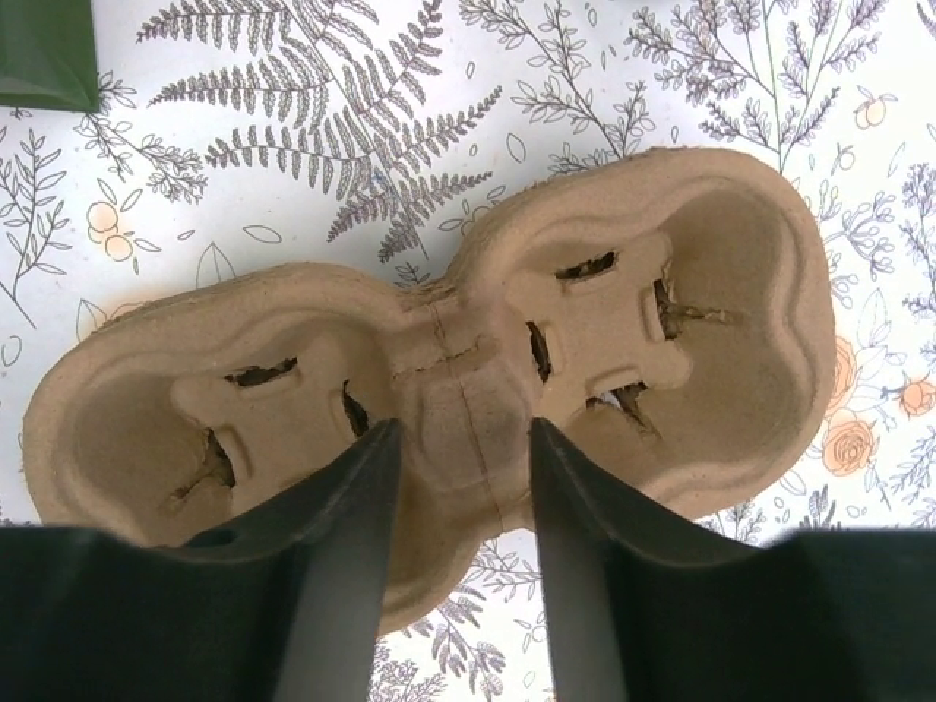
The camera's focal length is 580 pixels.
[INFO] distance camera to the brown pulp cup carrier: 193 millimeters
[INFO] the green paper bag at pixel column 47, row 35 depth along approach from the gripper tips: 77 millimeters
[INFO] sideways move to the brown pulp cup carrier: right: 58 millimeters
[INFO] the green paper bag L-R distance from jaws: left: 108 millimeters
